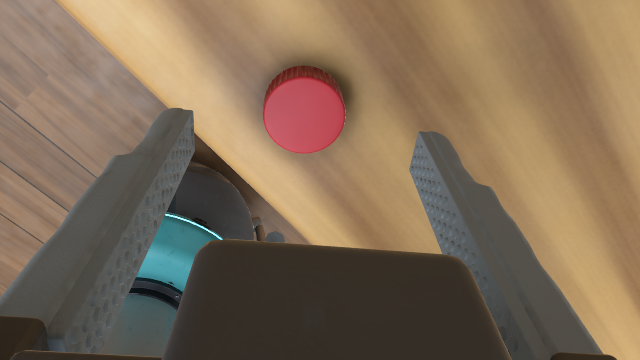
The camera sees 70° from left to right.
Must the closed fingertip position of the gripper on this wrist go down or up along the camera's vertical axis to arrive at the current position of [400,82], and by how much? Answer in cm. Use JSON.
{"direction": "up", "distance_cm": 2.8}

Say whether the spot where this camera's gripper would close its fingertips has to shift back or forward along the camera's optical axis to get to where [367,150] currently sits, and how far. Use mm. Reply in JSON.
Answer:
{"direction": "forward", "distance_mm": 43}

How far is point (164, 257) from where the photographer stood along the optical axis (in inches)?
28.42

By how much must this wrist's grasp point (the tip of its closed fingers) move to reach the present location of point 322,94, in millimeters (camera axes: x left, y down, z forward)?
(-6, -19, 12)

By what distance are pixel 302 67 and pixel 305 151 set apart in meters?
0.035

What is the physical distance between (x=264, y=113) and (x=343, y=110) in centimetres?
3.2

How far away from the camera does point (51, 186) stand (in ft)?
3.590

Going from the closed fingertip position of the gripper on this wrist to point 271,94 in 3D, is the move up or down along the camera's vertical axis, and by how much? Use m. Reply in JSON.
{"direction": "up", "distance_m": 0.019}

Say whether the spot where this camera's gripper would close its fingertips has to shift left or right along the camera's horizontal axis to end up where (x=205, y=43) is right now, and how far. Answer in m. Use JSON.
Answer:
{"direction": "left", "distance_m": 0.041}

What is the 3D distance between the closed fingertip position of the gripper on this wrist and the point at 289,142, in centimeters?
2.3

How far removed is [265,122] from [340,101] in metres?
0.032

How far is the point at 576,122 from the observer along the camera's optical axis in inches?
8.23

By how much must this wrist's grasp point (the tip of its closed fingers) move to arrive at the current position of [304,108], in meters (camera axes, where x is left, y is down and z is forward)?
(0.001, -0.014, 0.014)

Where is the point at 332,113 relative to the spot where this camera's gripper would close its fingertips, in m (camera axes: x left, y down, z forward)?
(-0.010, -0.013, 0.016)

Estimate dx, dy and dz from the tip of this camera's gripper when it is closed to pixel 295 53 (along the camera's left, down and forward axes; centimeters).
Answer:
(0.5, -3.8, 1.9)

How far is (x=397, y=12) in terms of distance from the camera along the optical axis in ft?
0.593

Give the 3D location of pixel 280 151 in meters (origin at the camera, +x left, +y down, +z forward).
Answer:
(0.018, -0.013, 0.209)

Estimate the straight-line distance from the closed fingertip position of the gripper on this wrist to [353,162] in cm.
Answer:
5.1

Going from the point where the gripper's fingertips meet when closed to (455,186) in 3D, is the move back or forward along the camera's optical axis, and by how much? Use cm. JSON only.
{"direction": "back", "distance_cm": 3.5}

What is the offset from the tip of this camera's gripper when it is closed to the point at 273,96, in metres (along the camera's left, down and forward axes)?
(0.013, -0.019, 0.011)
